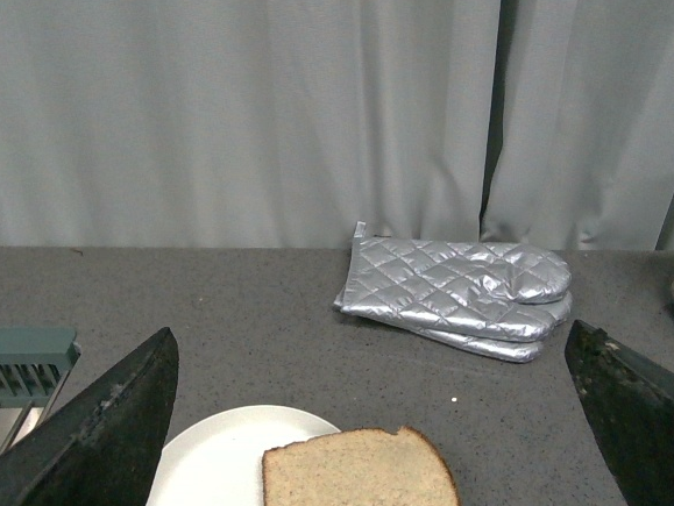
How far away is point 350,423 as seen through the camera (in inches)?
15.97

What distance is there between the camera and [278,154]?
1.852 feet

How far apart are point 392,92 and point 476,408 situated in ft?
1.14

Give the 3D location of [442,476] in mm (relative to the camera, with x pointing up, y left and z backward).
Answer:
(-156, -74, -325)

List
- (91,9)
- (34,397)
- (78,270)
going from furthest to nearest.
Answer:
1. (78,270)
2. (91,9)
3. (34,397)

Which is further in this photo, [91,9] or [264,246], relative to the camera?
[264,246]

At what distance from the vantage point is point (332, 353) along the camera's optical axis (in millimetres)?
474

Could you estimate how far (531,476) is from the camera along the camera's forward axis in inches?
14.65

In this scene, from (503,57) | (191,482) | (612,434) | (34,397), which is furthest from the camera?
(503,57)

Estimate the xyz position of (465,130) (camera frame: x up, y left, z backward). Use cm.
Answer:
(14.3, -15.0, -54.8)

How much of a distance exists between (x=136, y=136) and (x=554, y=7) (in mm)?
480

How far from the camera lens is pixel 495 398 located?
17.20 inches

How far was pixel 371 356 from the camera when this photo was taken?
1.557ft

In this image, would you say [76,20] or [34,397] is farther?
[76,20]

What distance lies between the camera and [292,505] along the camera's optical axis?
0.32 metres

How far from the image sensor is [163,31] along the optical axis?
19.20 inches

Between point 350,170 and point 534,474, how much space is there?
0.38m

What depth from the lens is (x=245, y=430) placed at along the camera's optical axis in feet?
1.28

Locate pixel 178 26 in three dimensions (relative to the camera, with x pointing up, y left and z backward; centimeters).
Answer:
(24.1, 16.8, -48.5)

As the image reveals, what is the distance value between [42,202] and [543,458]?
636mm

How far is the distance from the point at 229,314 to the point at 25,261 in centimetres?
29.8

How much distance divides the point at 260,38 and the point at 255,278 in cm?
27.4

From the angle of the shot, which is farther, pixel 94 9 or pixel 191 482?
pixel 94 9
